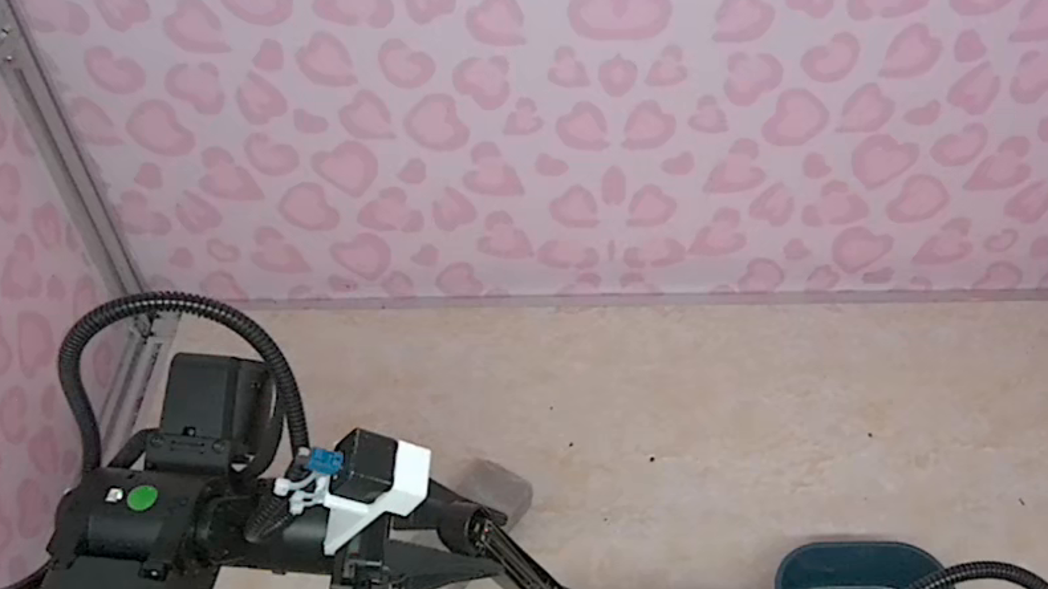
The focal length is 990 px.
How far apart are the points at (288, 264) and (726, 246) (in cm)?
53.9
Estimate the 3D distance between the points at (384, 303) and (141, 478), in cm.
75.3
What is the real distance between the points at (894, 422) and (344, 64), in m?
0.71
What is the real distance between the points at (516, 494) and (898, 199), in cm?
56.9
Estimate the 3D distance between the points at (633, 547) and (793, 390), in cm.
28.6
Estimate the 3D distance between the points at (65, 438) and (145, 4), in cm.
48.0
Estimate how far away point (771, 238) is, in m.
1.21
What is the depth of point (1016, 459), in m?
1.08
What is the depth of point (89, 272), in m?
1.17
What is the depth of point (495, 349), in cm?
119.4
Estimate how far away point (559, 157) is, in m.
1.11
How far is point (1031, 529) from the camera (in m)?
1.03
